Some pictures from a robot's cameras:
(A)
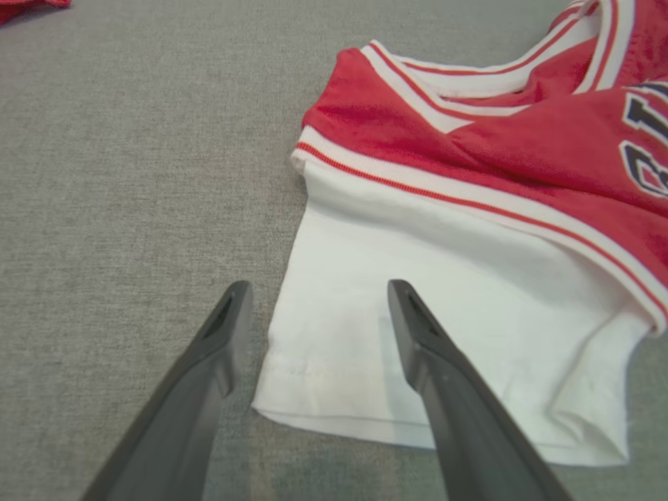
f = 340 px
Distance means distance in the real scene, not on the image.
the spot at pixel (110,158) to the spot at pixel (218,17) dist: 0.139 m
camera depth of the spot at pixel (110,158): 0.151 m
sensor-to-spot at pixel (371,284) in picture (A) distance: 0.130 m
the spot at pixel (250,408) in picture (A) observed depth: 0.108 m
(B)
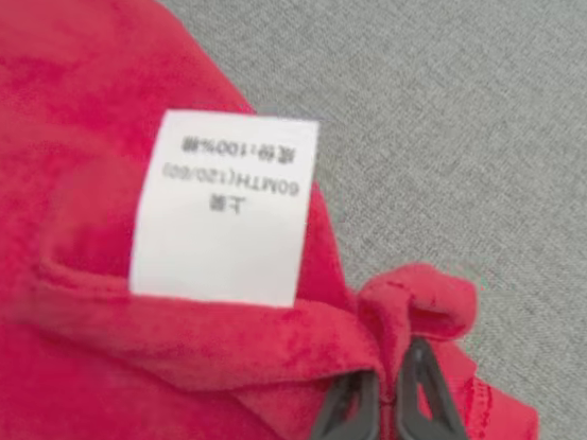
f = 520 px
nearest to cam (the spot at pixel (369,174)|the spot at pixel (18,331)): the spot at pixel (18,331)
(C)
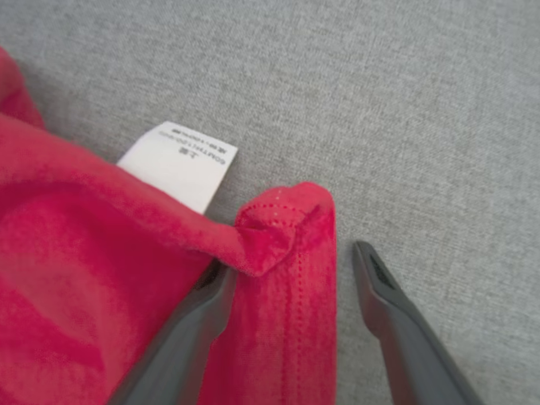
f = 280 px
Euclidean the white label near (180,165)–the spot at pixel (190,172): 0.004 m
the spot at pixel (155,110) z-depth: 0.111 m
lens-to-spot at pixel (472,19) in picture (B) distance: 0.211 m
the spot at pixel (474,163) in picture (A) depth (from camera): 0.142 m
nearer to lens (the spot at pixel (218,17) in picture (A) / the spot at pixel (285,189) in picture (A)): the spot at pixel (285,189) in picture (A)
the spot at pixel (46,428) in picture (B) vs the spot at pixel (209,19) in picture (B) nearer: the spot at pixel (46,428) in picture (B)
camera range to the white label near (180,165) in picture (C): 0.096 m
